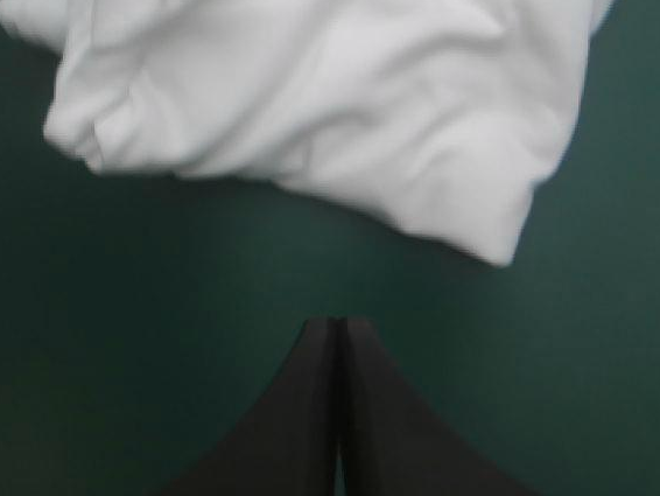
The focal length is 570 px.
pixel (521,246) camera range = 10.4 in
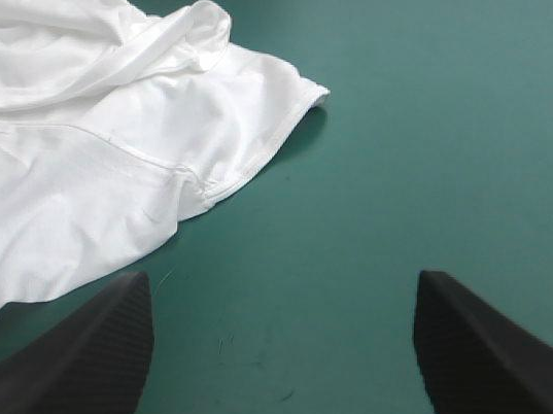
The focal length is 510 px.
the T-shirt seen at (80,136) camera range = 14.8 in
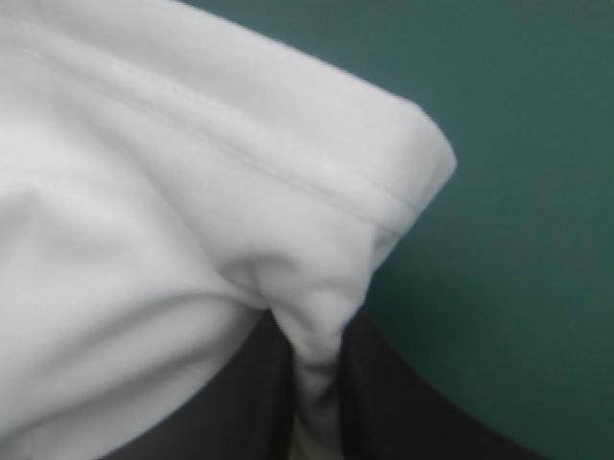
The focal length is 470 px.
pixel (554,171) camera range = 6.3 in
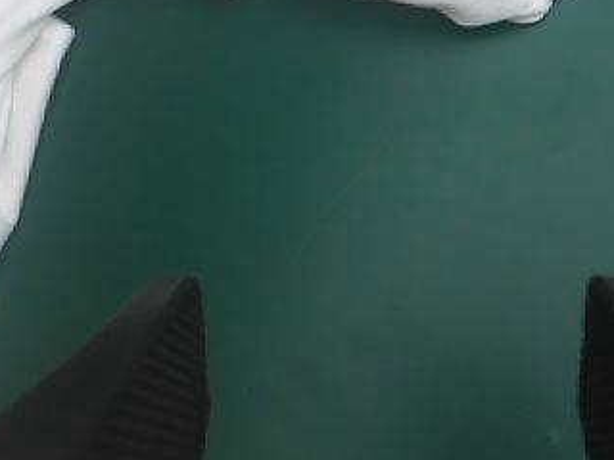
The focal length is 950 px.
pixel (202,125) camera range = 14.2 in
